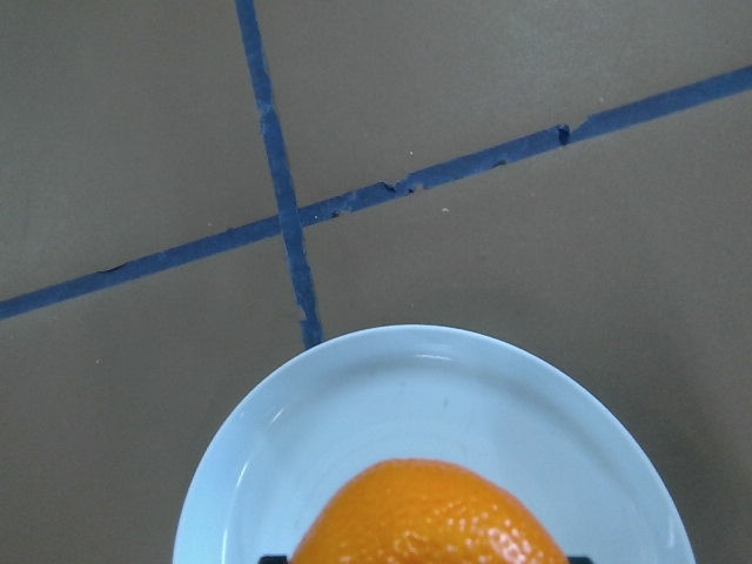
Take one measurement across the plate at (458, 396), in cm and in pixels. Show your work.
Real size: about 15.9 cm
Opposite edges: (210, 444), (637, 444)
Apparent size = 637 - 210 = 427 px
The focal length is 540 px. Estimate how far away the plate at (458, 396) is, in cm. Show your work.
Depth = focal length * real size / apparent size = 540 * 15.9 / 427 = 20.1 cm
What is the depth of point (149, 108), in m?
0.286
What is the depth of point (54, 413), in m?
0.262
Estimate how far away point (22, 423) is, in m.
0.265
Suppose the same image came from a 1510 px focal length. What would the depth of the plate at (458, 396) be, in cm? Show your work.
Depth = focal length * real size / apparent size = 1510 * 15.9 / 427 = 56.2 cm
